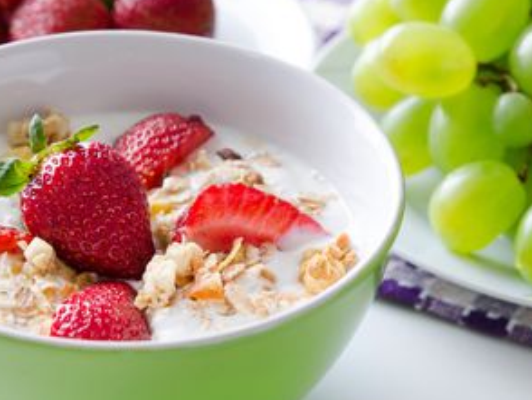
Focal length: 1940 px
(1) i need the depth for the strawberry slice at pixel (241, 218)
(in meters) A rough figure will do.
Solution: 0.49
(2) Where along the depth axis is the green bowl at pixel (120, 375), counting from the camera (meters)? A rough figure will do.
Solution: 0.43
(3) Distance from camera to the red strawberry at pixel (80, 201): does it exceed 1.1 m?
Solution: No.
